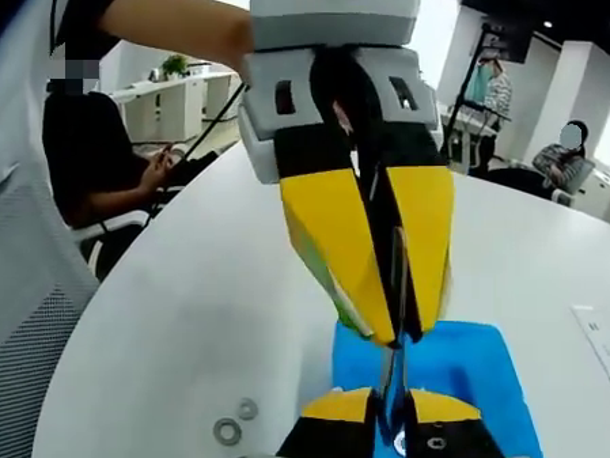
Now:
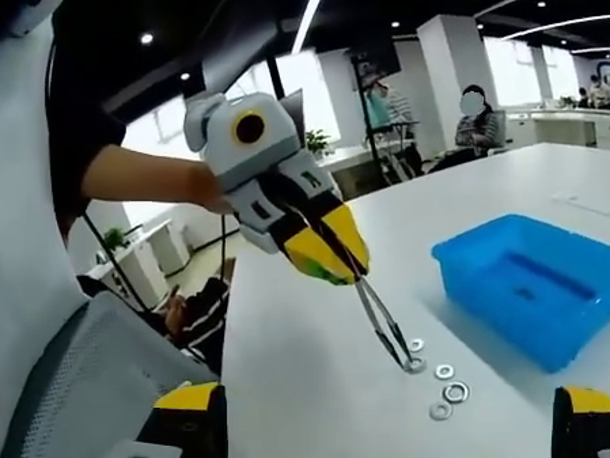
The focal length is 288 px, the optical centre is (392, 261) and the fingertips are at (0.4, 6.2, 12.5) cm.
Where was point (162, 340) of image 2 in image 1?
[67, 233]
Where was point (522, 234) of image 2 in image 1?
[485, 360]
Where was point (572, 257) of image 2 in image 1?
[510, 436]
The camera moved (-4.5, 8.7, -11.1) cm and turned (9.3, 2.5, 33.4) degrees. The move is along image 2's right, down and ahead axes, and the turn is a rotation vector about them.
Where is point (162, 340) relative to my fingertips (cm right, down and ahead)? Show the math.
Match in image 1: (67, 233)
Lens distortion: too large to triangulate
Estimated depth ≈ 21.2 cm
Right of the camera ≈ -23.1 cm
Down from the camera ≈ 8.0 cm
Offset = (right, down, depth) − fingertips = (-23.1, 8.0, 21.2) − (0.4, 6.2, 12.5) = (-23.5, 1.8, 8.7) cm
If I closed now, would that point be between the fingertips? no
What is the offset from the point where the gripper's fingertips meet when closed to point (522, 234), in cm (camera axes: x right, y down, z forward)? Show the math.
Match in image 1: (485, 360)
Lens distortion: small
Without the rotation = (485, 360) rotated by (-9.3, -2.5, -33.4) degrees = (530, 342)
Disparity in y = 342 − 234 = 108 px
Pixels from centre = 342 − 261 = 81 px
Depth = (focal length × move down − pixels from centre × move ahead) ÷ disparity = (288 × 8.7 − 81 × (-11.1)) ÷ 108 = (2505.6 − (-899.1)) ÷ 108 = 3404.7 ÷ 108 = 31.5 cm
Right of the camera ≈ 15.4 cm
Down from the camera ≈ -3.2 cm
Offset = (right, down, depth) − fingertips = (15.4, -3.2, 31.5) − (0.4, 6.2, 12.5) = (15.0, -9.4, 19.0) cm
If I closed now, would that point be between the fingertips? no
